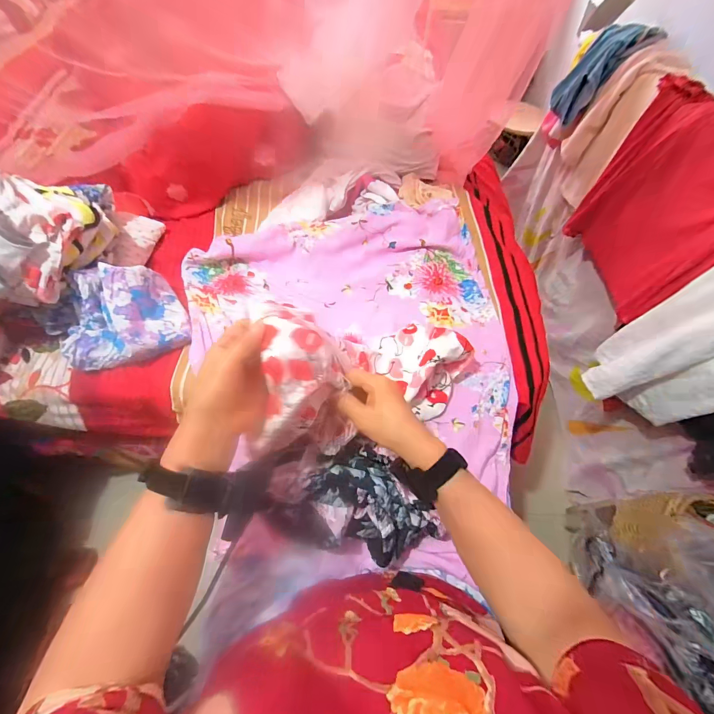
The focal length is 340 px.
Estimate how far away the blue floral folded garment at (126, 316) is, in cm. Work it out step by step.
Opposite edges: (62, 341), (189, 341)
Physical span: about 20.9 cm
Span in the image = 189 - 62 = 127 px
Distance = focal length * physical span / span in the image = 340 * 20.9 / 127 = 56.0 cm
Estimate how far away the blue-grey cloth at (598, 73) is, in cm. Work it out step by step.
Opposite edges: (559, 123), (658, 27)
Physical span: about 35.0 cm
Span in the image = sqrt((658 - 559)^2 + (123 - 27)^2) = 138 px
Distance = focal length * physical span / span in the image = 340 * 35.0 / 138 = 86.2 cm
